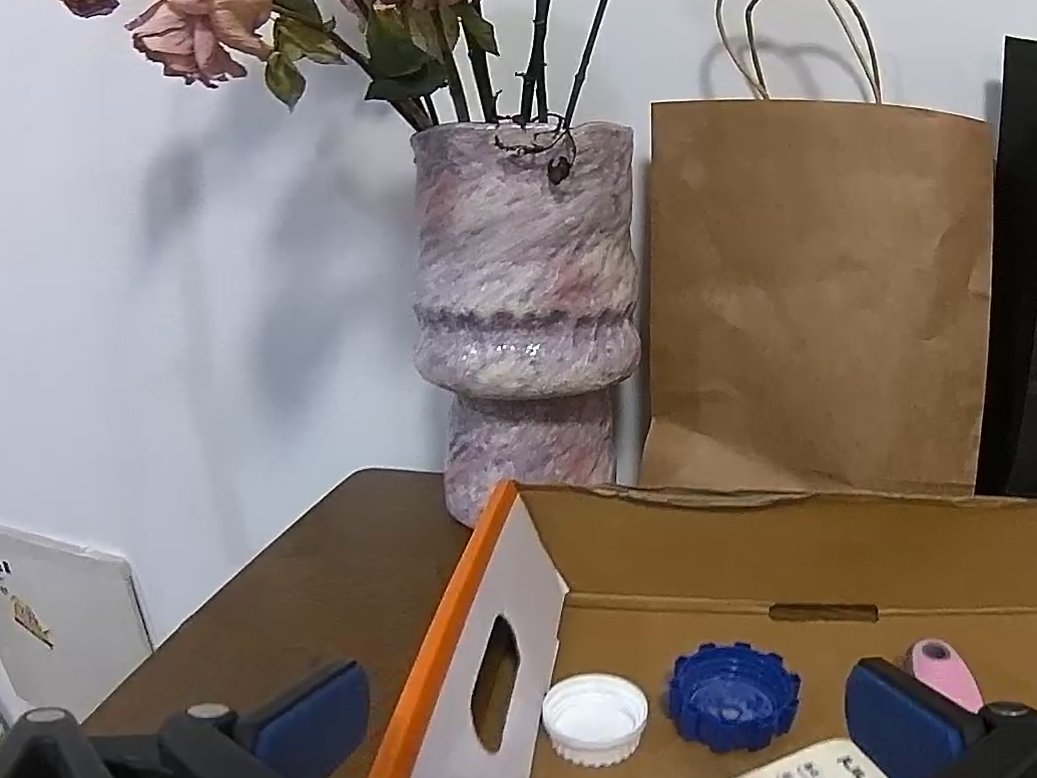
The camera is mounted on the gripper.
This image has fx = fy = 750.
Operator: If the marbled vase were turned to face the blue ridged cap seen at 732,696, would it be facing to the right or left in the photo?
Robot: right
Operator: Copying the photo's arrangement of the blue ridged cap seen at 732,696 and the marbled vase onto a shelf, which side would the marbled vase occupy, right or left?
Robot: left
